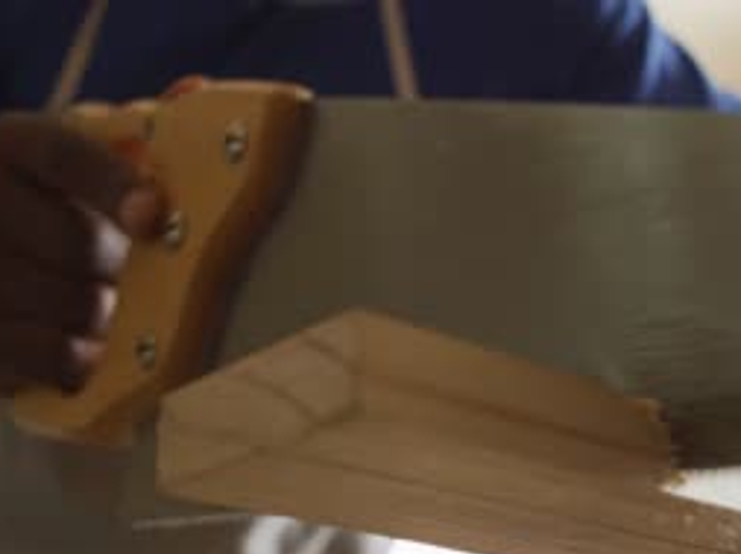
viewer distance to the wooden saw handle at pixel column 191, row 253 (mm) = 757
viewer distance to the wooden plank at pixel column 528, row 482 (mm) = 685
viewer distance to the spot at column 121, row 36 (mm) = 1054
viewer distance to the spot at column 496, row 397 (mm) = 651
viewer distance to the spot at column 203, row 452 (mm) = 674
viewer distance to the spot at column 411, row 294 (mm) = 729
